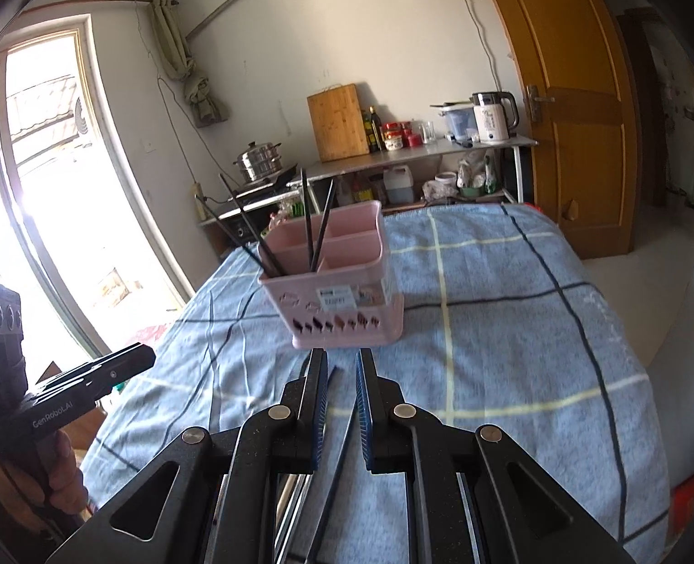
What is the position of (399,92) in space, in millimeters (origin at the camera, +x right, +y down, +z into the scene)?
(304, -1082, 1315)

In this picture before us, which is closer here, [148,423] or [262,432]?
[262,432]

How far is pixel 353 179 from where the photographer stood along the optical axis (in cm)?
156.2

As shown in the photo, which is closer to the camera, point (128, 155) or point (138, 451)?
point (138, 451)

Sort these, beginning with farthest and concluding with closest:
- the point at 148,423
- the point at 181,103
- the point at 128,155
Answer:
the point at 181,103 > the point at 128,155 > the point at 148,423

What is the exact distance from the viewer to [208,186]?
157.5 centimetres

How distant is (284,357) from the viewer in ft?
1.149

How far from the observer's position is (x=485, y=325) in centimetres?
29.6

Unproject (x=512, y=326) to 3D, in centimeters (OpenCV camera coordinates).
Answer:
(18.9, 5.0, 27.8)

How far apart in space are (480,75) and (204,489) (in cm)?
181.2

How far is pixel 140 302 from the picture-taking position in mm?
2747

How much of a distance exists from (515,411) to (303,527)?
0.212 m

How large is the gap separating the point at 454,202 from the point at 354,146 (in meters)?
0.647

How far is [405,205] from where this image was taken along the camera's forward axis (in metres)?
1.548

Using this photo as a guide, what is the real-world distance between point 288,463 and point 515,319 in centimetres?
30.8

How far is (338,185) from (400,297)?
1.348 meters

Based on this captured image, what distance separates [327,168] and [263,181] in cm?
34.3

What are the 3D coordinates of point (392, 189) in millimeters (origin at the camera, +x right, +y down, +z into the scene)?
(264, -530, 1540)

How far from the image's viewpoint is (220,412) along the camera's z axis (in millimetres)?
296

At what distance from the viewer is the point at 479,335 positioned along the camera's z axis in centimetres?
28.6

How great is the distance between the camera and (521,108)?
3.577 feet

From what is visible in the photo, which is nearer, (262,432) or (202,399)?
(262,432)

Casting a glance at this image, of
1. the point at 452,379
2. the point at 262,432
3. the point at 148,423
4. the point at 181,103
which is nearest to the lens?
the point at 262,432
